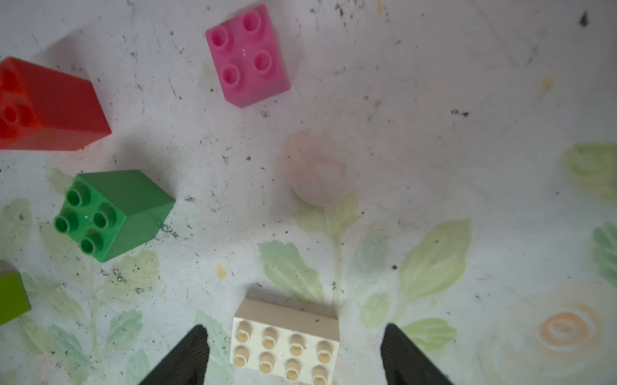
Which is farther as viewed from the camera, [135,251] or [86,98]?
[135,251]

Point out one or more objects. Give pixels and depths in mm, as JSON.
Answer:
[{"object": "white brick", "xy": [284, 349], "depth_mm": 136}]

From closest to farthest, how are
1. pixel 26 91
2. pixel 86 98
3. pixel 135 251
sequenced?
1. pixel 26 91
2. pixel 86 98
3. pixel 135 251

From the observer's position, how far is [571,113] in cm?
12.2

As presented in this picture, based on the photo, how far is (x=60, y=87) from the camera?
121 millimetres

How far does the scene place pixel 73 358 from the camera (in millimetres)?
175

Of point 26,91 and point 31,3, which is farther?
point 31,3

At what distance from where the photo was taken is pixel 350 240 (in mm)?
140

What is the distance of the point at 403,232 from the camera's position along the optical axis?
137mm

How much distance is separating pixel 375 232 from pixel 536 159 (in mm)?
86

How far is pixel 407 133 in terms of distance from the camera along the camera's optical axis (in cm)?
12.9

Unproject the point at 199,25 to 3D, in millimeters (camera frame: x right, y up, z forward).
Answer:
(-61, 86, 129)

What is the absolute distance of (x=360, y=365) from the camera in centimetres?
15.3

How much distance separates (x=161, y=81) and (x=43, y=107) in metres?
0.057

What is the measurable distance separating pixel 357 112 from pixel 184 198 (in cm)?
11.7

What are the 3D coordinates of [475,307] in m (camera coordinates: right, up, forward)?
(0.097, -0.063, 0.140)

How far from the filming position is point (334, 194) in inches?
5.40

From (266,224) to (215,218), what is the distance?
0.033 meters
